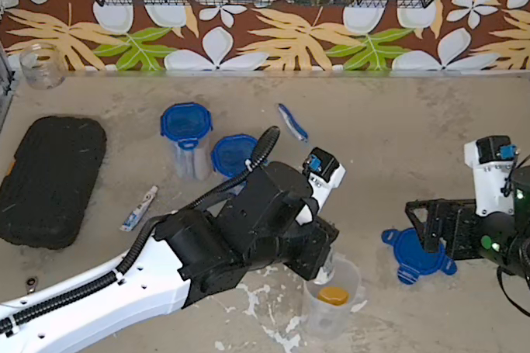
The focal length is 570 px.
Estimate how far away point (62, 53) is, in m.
1.224
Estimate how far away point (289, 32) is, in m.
1.190
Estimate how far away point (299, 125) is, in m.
1.146
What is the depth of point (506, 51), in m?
1.228
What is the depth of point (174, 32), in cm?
119.1
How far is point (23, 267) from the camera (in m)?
0.958
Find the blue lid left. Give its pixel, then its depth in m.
(185, 124), 0.978 m
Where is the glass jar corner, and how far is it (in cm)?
(43, 65), 123.7 cm
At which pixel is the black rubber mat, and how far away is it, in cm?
(49, 148), 103.3 cm
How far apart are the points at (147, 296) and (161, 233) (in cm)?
6.9
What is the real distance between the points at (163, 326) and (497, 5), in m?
0.879
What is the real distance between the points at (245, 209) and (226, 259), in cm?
5.6
